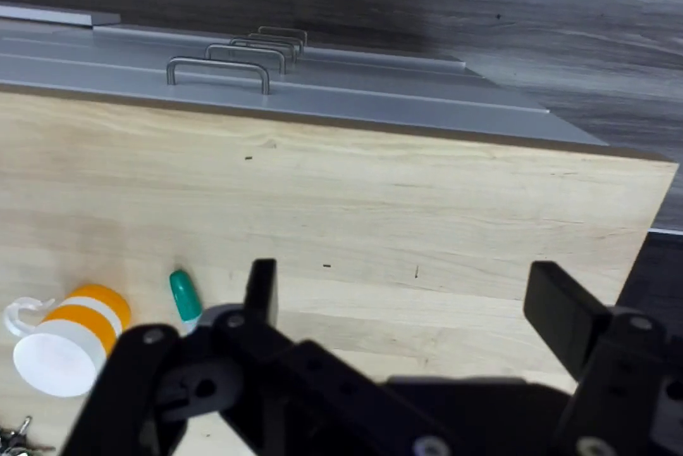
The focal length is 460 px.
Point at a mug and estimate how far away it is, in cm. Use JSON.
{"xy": [62, 350], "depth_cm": 40.4}
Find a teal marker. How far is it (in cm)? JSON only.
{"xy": [185, 296], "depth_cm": 45.1}
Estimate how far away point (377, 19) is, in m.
1.204
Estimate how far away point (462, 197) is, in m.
0.411
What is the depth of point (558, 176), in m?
0.398
